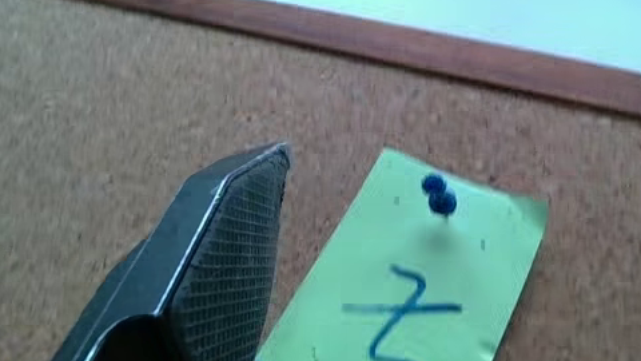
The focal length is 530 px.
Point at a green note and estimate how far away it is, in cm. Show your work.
Position in the image: (472, 258)
Endpoints: (309, 275), (493, 354)
Span in the image = sqrt((493 - 309)**2 + (354 - 275)**2) = 200 px
Real span ~ 4.9 cm
Depth = focal length * real span / span in the image = 530 * 4.9 / 200 = 13.0 cm
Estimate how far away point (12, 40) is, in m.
0.201
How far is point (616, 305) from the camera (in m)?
0.125
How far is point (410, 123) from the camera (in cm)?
16.3
